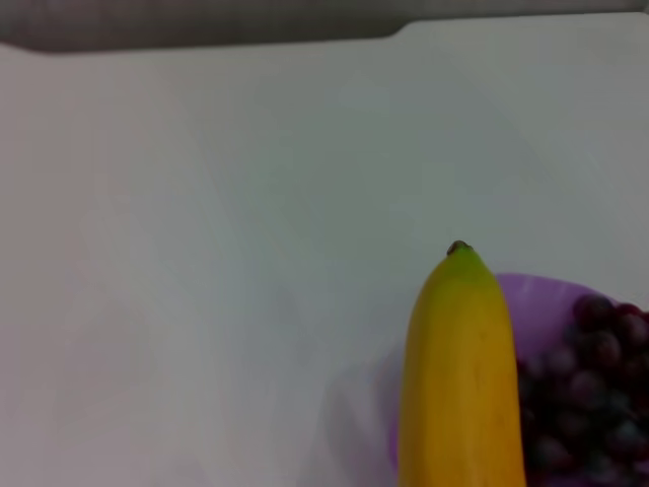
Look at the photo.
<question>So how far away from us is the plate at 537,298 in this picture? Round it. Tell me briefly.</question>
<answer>From the lens, the plate at 537,298 is about 15 inches away.</answer>
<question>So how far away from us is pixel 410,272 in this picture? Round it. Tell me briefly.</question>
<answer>From the lens, pixel 410,272 is about 17 inches away.</answer>
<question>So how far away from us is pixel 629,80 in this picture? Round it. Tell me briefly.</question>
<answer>From the lens, pixel 629,80 is about 27 inches away.</answer>
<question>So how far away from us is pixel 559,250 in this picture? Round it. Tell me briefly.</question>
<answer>From the lens, pixel 559,250 is about 19 inches away.</answer>
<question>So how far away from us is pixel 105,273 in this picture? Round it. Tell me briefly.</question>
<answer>From the lens, pixel 105,273 is about 14 inches away.</answer>
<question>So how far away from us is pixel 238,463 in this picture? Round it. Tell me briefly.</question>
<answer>From the lens, pixel 238,463 is about 12 inches away.</answer>
